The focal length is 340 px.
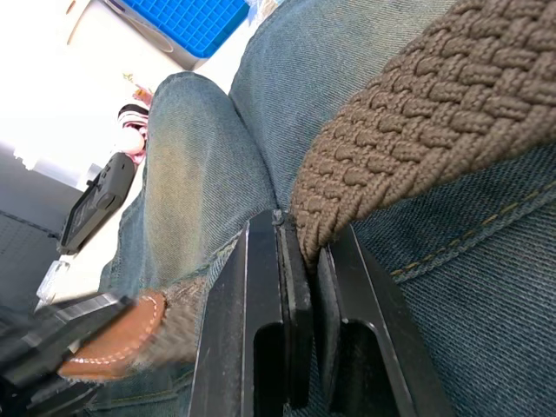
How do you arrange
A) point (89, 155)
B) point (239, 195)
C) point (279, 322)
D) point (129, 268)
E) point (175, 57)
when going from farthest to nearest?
point (89, 155) > point (175, 57) > point (129, 268) > point (239, 195) > point (279, 322)

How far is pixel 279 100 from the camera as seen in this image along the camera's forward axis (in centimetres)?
15.4

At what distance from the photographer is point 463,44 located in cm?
6.2

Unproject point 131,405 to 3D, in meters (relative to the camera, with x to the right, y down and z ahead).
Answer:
(-0.074, 0.102, 0.171)

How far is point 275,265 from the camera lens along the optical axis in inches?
2.56

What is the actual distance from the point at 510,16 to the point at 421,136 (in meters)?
0.026

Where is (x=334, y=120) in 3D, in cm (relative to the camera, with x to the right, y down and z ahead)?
(1.3, -1.9, 7.7)

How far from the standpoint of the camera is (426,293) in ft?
0.284

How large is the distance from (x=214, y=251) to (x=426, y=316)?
77mm

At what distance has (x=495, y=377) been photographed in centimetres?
7.1

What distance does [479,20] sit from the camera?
6.2cm

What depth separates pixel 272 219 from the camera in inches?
3.02

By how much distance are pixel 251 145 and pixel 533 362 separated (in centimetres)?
12.8

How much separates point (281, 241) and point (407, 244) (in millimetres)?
42

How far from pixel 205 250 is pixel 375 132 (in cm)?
9.0

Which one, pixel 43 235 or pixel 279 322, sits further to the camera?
pixel 43 235

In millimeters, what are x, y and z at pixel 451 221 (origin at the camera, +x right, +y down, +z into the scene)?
(45, 4, 87)

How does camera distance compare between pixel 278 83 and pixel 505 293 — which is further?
pixel 278 83

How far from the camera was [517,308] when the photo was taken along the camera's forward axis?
72 mm

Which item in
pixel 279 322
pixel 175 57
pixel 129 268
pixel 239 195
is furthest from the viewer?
pixel 175 57

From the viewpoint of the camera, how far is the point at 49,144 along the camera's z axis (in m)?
0.707

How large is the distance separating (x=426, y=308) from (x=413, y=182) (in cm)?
4.1

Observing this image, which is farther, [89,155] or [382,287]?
[89,155]
